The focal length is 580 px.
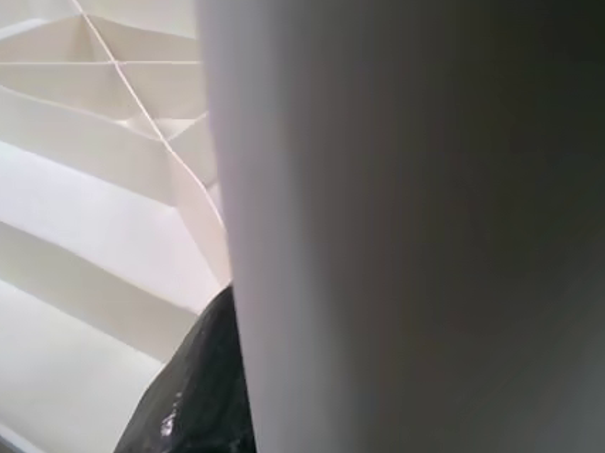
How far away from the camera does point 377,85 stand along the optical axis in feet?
0.162

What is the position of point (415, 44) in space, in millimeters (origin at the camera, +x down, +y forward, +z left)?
(-15, 47, -9)

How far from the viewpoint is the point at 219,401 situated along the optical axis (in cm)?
6.2

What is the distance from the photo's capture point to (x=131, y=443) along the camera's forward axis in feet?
0.206

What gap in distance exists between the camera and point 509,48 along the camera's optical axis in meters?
0.045

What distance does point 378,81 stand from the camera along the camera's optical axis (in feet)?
0.161

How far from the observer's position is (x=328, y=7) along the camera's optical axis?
1.89 inches

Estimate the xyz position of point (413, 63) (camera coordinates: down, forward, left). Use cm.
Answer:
(-1.4, 4.7, -0.9)

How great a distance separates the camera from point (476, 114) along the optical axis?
0.047m

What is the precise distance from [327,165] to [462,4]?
0.018m

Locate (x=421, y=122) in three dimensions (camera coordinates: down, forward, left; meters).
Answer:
(-0.009, 0.049, -0.010)

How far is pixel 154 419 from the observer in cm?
6.2

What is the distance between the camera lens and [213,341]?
67 millimetres
